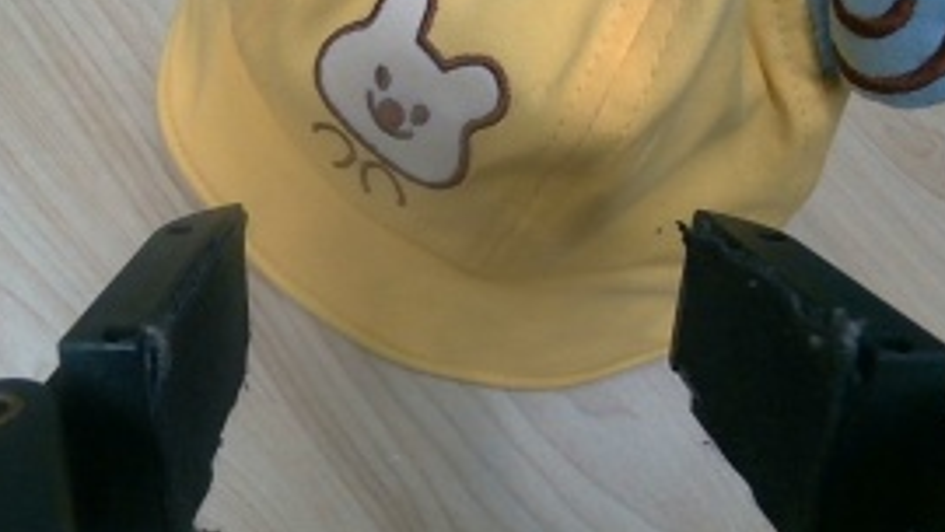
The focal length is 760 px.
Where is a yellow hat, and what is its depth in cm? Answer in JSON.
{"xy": [505, 75], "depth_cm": 15.1}
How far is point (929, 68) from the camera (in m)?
0.131
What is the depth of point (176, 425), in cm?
7.3
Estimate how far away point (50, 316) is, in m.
0.214
